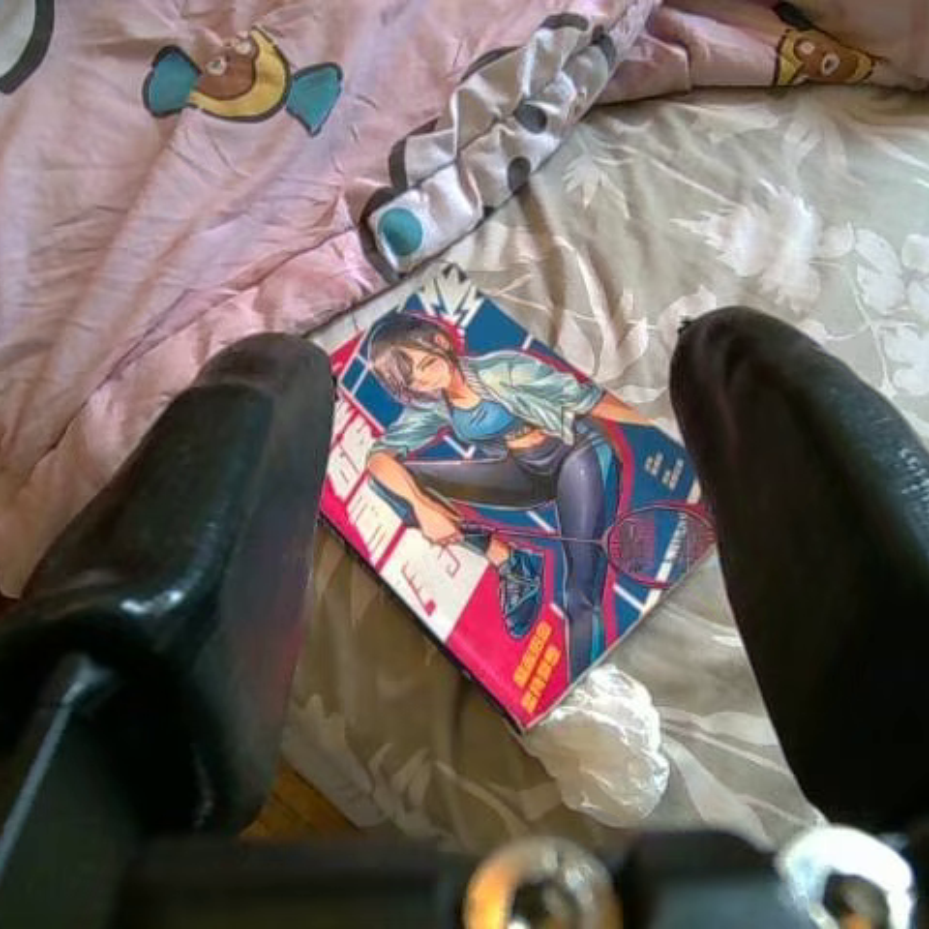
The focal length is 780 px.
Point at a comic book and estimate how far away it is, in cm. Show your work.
Pixel: (509, 511)
Opposite edges: (393, 594), (586, 377)
Apparent size = √((586 - 393)² + (594 - 377)²) = 290 px
Physical size ≈ 15.0 cm
Distance = focal length × physical size / apparent size = 780 × 15.0 / 290 = 40.3 cm
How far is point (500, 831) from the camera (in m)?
0.34
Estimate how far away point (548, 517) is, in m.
0.37
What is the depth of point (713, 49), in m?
0.53
